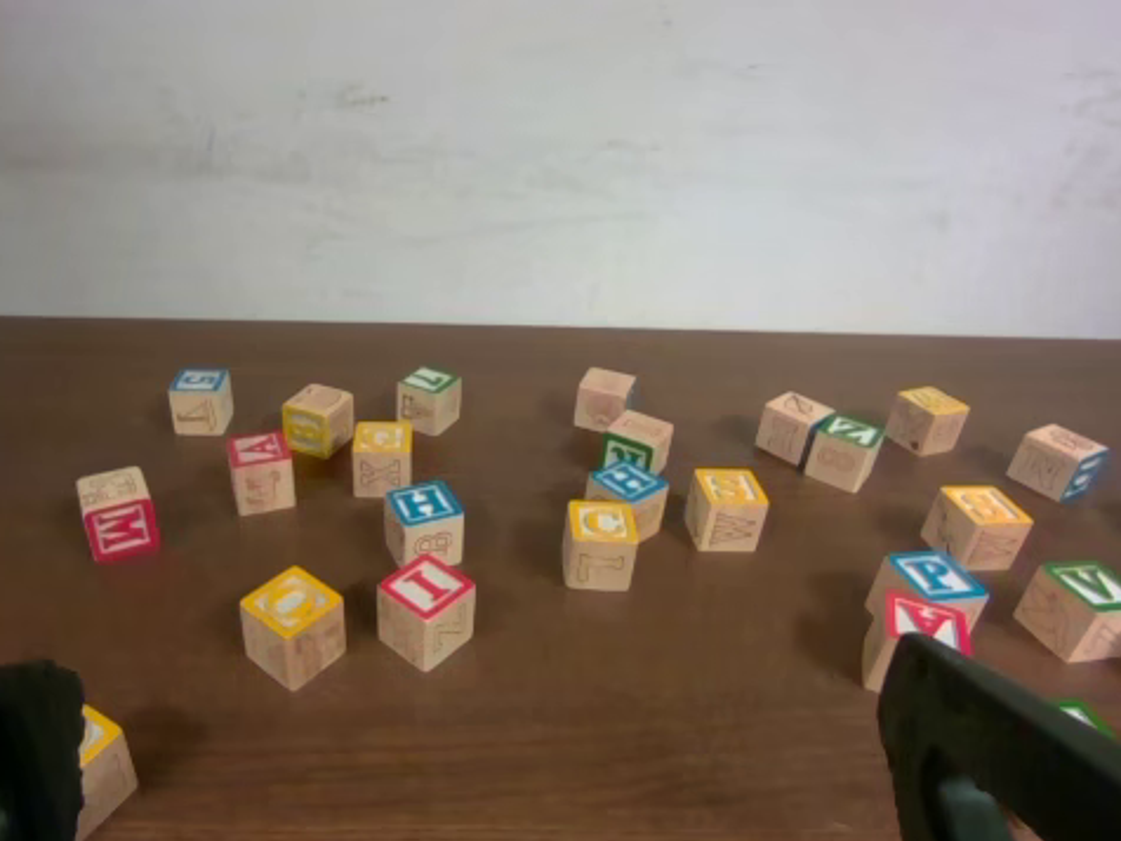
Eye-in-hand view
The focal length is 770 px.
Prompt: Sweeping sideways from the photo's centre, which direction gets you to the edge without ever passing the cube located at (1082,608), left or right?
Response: Left.

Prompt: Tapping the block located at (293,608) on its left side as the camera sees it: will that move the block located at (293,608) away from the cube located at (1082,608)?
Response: No.

